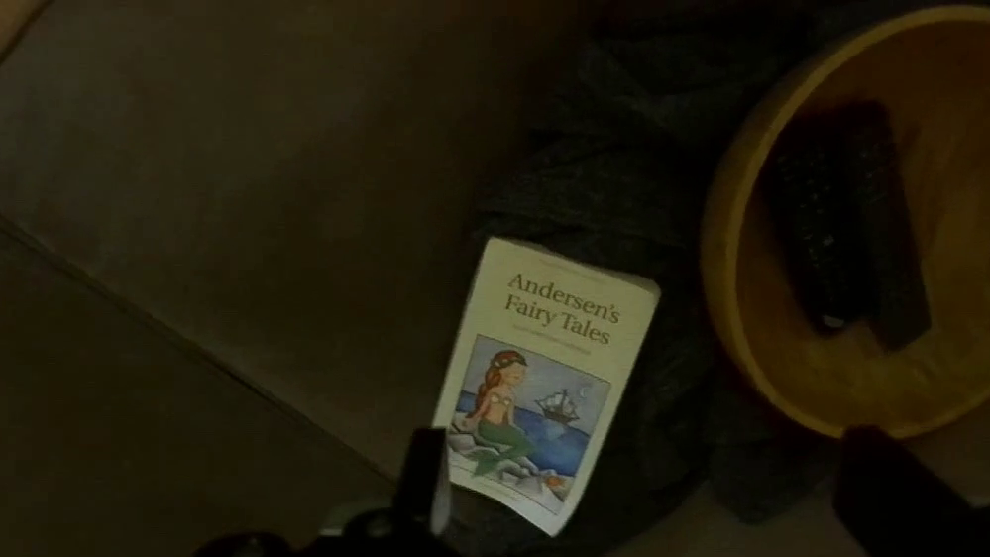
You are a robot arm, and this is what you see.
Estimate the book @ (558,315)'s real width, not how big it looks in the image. Around 12.6 centimeters, I'd say.
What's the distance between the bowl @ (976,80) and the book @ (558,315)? Best guess: 32.2 centimeters.
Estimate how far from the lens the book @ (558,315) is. It's 51.8 centimeters away.
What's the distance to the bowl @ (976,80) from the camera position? Estimated at 49.1 centimeters.
